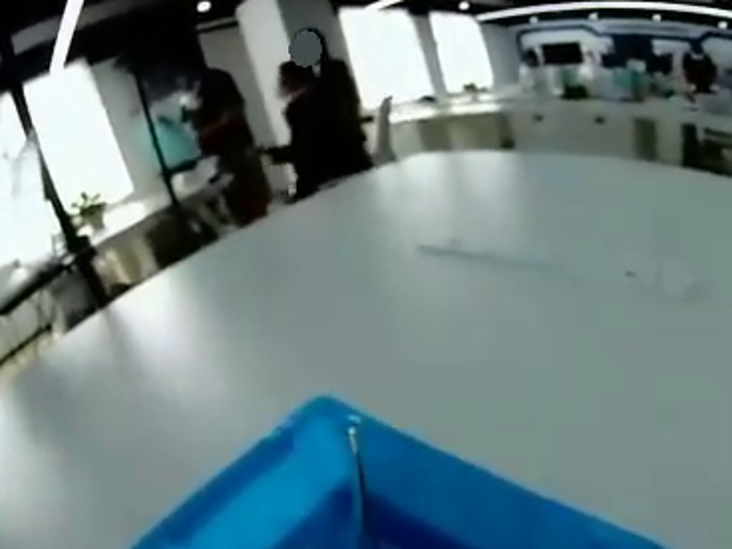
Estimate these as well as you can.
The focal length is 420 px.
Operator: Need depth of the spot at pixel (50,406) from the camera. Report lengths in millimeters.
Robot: 367 millimeters.
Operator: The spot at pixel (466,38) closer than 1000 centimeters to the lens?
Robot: Yes.
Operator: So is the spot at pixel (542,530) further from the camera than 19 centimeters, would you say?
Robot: No.
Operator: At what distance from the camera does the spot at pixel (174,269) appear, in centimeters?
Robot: 70.0 centimeters.
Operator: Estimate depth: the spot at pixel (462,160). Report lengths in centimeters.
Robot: 95.9 centimeters.
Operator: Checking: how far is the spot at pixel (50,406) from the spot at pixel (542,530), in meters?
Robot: 0.496 meters.
